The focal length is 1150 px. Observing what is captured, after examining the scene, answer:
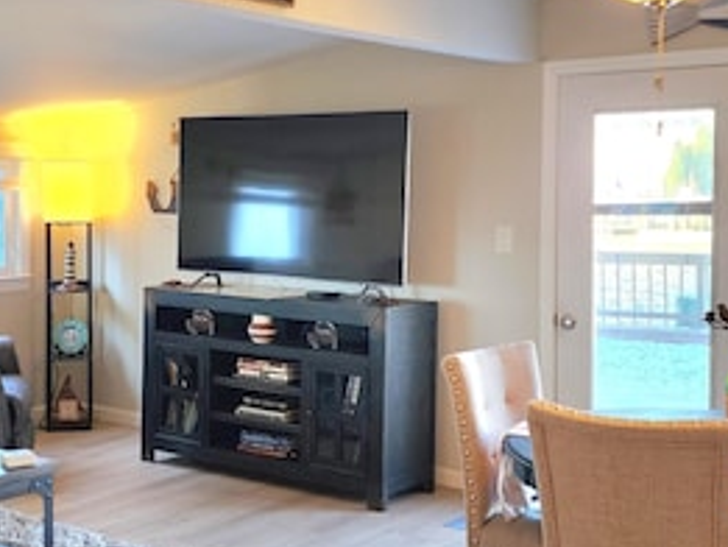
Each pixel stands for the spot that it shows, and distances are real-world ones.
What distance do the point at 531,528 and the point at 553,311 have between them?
2.14 metres

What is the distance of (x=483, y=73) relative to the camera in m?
5.52

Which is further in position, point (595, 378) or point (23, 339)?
point (23, 339)

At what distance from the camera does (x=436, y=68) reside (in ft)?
18.6

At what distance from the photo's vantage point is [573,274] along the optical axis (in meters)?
5.30

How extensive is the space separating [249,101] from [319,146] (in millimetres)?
744

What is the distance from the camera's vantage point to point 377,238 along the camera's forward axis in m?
5.56

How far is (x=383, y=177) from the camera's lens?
553 centimetres

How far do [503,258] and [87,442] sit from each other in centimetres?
261

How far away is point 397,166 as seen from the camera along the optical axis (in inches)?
216

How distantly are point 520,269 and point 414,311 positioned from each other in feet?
1.74

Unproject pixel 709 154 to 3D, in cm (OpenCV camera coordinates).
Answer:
(143, -50, 494)

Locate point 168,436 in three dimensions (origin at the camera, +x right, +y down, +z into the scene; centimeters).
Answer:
(-102, 84, 591)

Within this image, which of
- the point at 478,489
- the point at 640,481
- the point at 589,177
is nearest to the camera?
the point at 640,481

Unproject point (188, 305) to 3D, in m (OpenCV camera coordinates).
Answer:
(-0.92, 0.16, 5.91)

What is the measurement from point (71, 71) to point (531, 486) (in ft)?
11.3

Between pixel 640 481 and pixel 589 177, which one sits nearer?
pixel 640 481

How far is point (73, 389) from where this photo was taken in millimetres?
6808

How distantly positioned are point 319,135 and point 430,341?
3.80ft

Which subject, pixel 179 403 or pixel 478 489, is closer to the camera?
pixel 478 489

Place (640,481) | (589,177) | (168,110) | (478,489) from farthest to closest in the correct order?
(168,110) > (589,177) > (478,489) > (640,481)

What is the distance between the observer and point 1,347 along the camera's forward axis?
5.95 m

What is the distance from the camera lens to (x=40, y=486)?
155 inches
